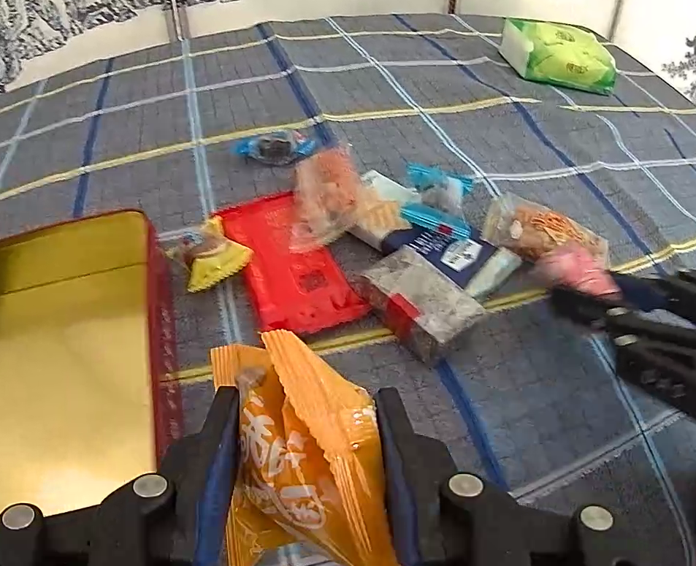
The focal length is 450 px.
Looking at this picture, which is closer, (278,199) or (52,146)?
(278,199)

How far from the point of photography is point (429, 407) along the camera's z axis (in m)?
0.224

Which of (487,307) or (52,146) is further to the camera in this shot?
(52,146)

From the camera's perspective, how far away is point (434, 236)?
278 mm

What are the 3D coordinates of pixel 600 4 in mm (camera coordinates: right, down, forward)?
(612, -650, 786)

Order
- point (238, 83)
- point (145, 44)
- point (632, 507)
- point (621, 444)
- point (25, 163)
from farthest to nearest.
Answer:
point (145, 44) → point (238, 83) → point (25, 163) → point (621, 444) → point (632, 507)

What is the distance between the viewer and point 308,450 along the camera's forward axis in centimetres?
9.6

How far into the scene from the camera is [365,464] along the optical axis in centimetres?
9.4

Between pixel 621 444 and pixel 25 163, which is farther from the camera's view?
pixel 25 163

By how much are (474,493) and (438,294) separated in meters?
0.167

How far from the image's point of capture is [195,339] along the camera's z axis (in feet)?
0.794

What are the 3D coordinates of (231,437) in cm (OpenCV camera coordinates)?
(-2.6, 3.6, 9.6)

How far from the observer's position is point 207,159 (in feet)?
1.135

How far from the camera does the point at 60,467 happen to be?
0.612 ft

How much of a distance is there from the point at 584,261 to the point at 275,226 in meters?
0.191

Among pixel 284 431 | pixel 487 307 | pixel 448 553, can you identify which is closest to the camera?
pixel 448 553

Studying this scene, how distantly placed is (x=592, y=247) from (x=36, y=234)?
360 mm

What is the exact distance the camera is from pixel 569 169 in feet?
1.195

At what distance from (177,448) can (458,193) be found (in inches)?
9.06

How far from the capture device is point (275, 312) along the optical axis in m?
0.243

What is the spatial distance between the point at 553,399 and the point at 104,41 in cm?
76.9

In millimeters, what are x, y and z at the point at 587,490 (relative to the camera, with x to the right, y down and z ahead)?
(129, 108, 195)

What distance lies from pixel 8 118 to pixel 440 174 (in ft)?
1.678
